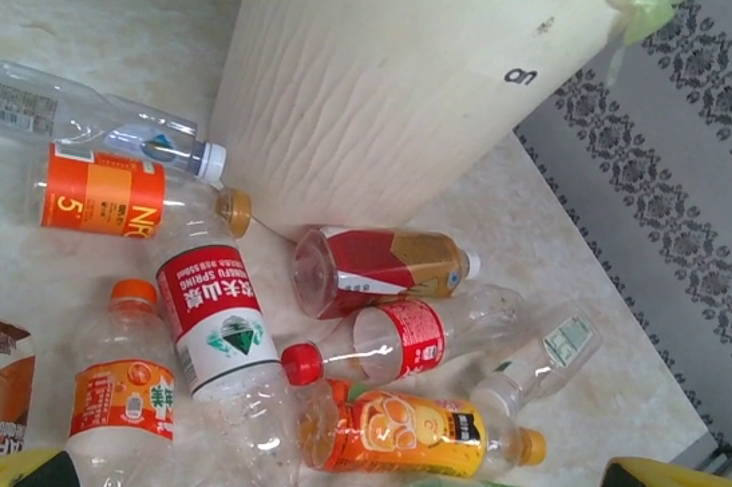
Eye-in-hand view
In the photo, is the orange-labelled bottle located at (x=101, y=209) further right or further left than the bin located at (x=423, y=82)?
left
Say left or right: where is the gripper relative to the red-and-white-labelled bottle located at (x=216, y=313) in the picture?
right
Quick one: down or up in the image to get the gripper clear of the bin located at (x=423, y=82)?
down
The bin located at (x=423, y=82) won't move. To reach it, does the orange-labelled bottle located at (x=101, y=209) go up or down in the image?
up
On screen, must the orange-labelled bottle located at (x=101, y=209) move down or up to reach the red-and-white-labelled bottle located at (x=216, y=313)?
down
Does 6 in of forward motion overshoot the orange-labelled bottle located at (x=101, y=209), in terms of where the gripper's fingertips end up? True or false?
False
